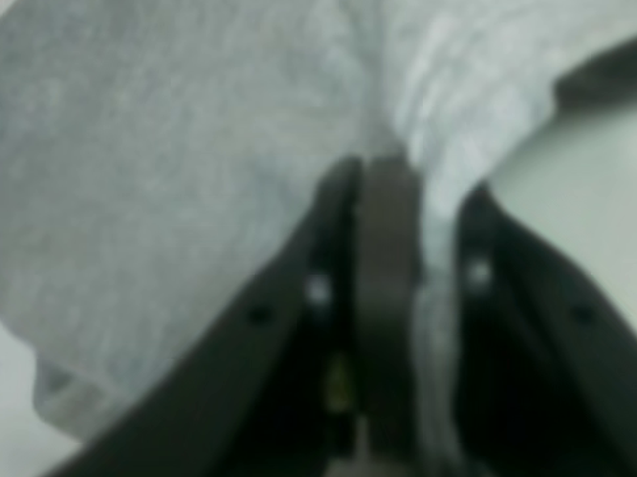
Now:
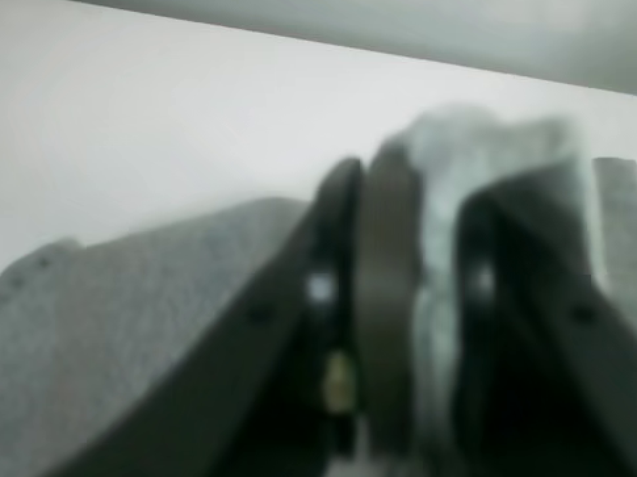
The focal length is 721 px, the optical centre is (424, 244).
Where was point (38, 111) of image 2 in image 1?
out of view
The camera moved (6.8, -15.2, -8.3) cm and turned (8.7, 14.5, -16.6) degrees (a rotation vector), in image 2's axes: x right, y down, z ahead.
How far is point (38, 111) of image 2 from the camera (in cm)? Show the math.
Match in image 1: out of view, so can't triangulate
Estimated depth ≈ 54.3 cm
